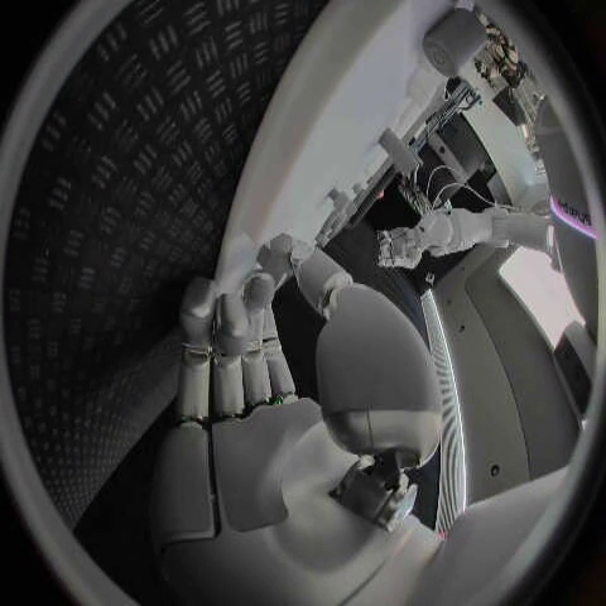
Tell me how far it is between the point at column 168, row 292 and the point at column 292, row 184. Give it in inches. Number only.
2.8
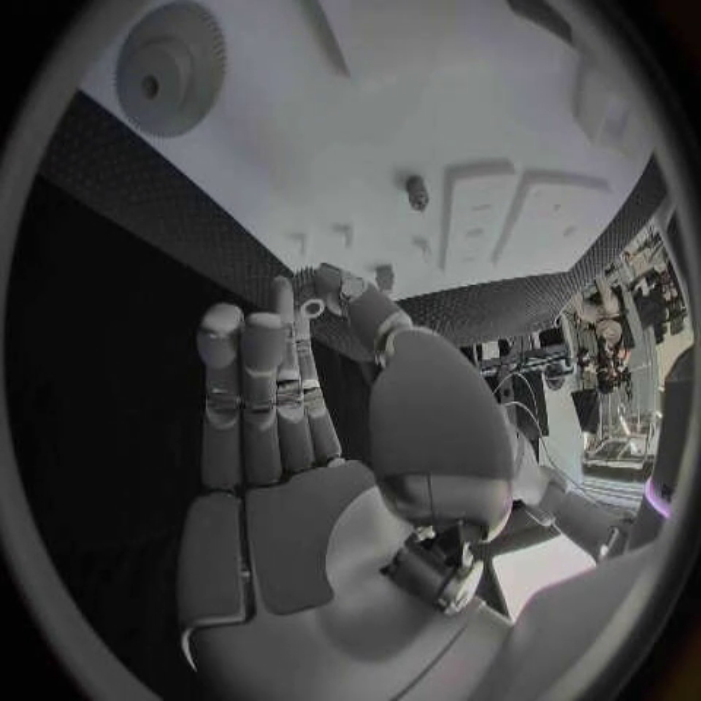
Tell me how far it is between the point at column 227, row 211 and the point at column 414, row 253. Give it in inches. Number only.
6.9
